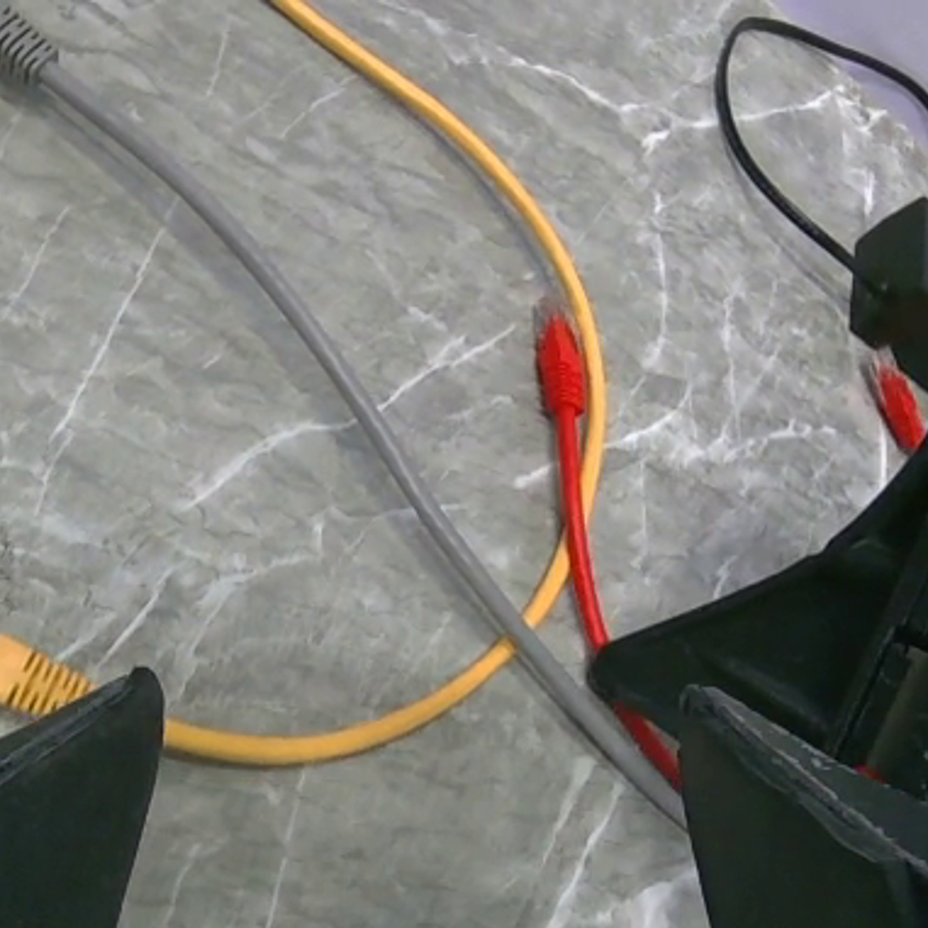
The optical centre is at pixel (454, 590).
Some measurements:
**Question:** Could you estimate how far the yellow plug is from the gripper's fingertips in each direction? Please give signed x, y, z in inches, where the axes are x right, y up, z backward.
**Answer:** (-3.4, 0.0, -1.8)

